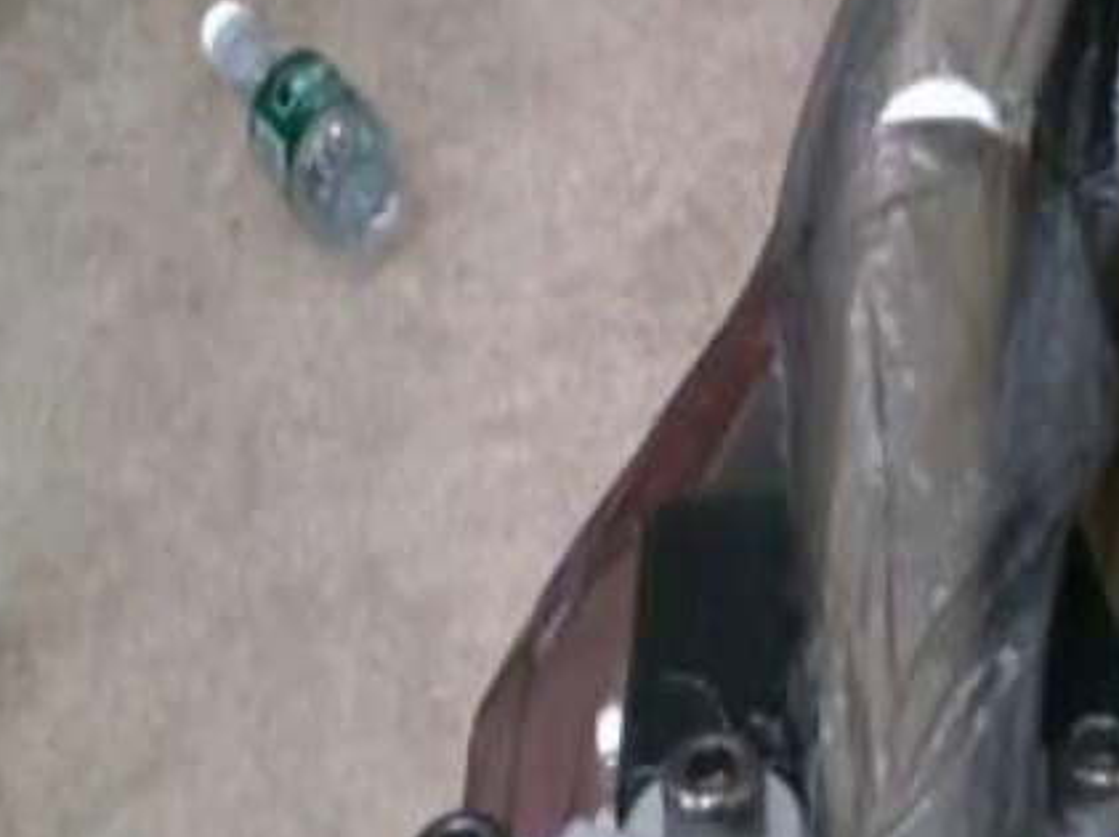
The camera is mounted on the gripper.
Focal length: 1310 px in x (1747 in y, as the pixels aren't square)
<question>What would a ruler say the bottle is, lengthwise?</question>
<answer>162 mm</answer>
